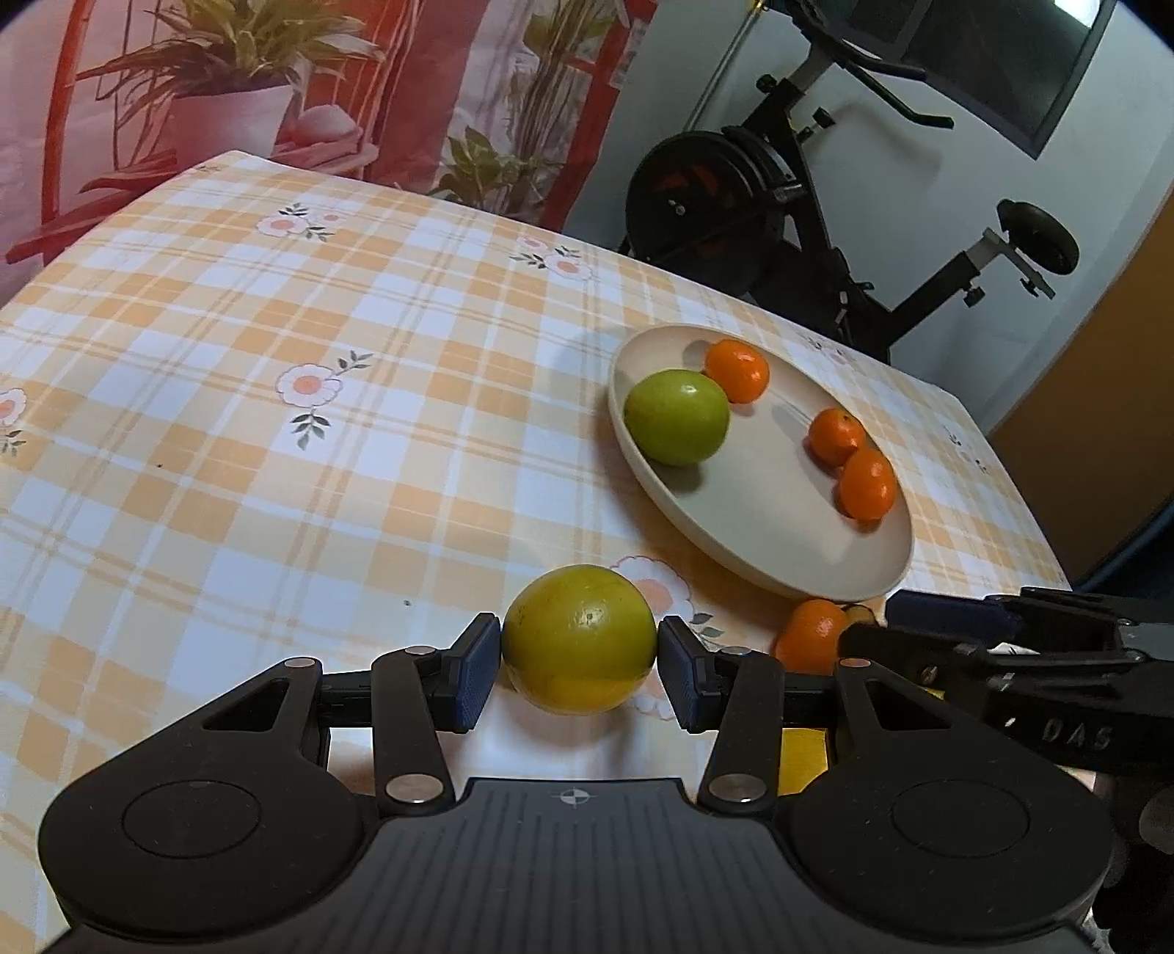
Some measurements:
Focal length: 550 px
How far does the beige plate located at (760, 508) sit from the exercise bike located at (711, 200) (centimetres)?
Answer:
120.9 centimetres
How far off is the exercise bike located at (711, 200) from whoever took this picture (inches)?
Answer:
47.0 inches
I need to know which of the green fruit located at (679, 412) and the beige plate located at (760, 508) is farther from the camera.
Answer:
The beige plate
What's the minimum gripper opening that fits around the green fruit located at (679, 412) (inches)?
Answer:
1.9 inches
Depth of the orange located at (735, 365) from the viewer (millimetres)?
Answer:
307 millimetres
